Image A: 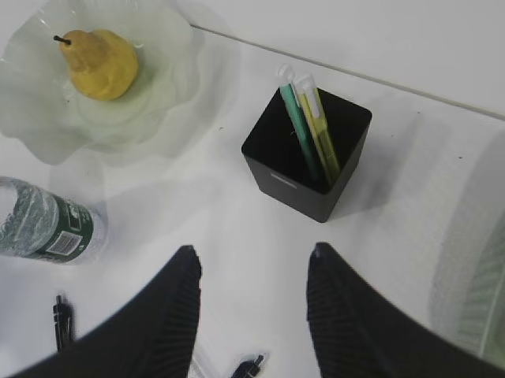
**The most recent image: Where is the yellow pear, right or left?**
Left.

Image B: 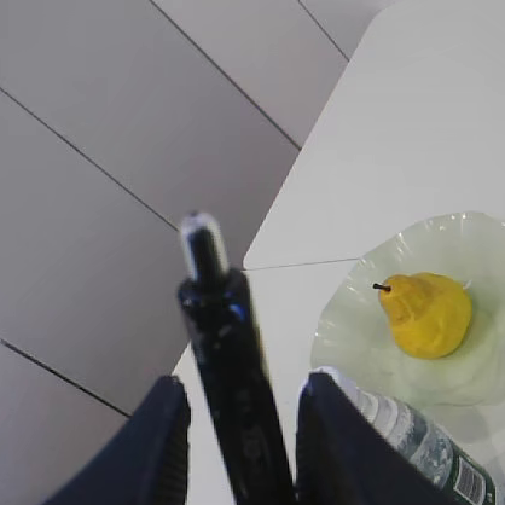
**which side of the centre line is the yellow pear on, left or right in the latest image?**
Right.

